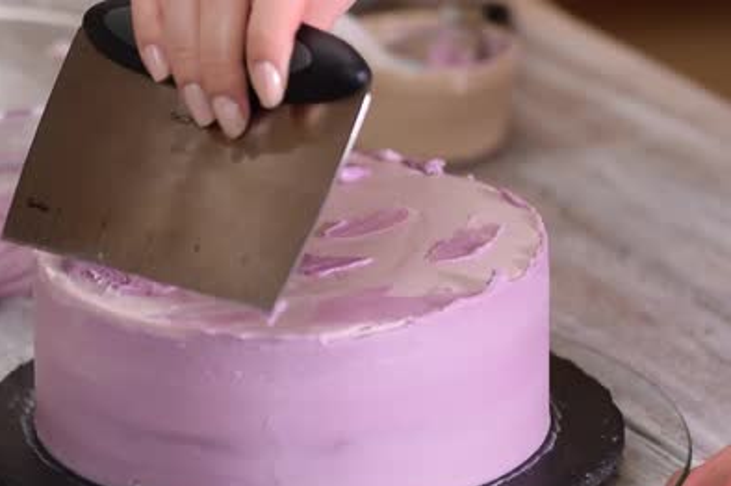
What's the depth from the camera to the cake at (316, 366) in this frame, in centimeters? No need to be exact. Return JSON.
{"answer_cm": 111}
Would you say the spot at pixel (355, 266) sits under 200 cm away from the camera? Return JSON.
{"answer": true}
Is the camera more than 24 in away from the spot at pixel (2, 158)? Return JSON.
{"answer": true}
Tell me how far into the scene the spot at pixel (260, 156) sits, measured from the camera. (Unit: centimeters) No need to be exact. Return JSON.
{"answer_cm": 110}
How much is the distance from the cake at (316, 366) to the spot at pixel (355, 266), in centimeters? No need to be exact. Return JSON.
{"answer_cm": 6}
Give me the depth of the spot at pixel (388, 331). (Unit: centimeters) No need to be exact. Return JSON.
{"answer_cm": 111}
